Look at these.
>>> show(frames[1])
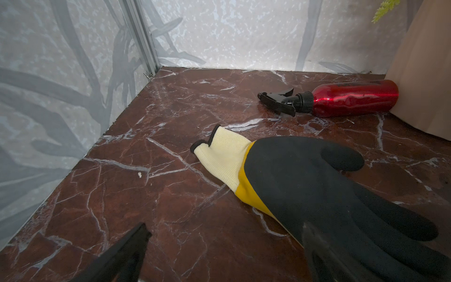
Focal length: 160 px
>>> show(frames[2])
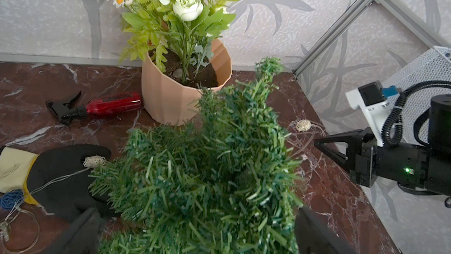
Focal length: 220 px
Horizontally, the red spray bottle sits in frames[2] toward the left.
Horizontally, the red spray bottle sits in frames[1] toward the right.
